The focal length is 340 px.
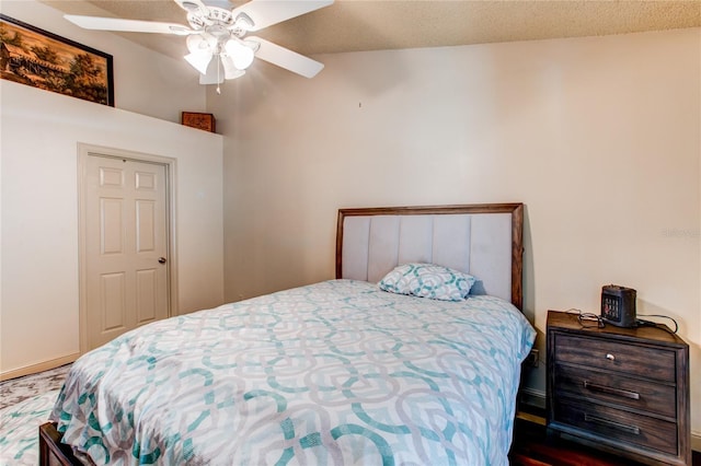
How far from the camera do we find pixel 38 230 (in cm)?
269

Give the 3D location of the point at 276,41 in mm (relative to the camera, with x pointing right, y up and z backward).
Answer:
(-622, 1617, -2852)

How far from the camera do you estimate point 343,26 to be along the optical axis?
2.54 m

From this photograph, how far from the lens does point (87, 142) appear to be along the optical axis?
115 inches

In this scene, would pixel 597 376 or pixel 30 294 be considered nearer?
pixel 597 376

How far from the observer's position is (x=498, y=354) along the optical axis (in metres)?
1.38

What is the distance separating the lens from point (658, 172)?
200cm

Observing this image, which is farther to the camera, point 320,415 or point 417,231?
point 417,231

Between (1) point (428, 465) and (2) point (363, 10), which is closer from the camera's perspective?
(1) point (428, 465)

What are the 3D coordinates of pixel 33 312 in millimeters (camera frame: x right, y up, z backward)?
(-2515, -630, -2689)

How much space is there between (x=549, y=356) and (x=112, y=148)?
3.79 meters

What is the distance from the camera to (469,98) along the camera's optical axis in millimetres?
2537

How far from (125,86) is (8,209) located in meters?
1.63

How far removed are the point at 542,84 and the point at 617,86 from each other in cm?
41

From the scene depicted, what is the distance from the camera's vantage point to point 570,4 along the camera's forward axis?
1.92 metres

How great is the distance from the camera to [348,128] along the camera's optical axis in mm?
3074

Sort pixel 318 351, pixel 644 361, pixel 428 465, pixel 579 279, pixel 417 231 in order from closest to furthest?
pixel 428 465 < pixel 318 351 < pixel 644 361 < pixel 579 279 < pixel 417 231

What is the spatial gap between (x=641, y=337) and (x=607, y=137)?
3.95 feet

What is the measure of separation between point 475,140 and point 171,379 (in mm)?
2375

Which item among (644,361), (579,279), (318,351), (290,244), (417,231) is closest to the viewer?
(318,351)

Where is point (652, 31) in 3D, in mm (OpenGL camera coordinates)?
(1794, 1201, -2016)

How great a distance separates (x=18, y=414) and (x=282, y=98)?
3.14m

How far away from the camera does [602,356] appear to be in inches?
71.7
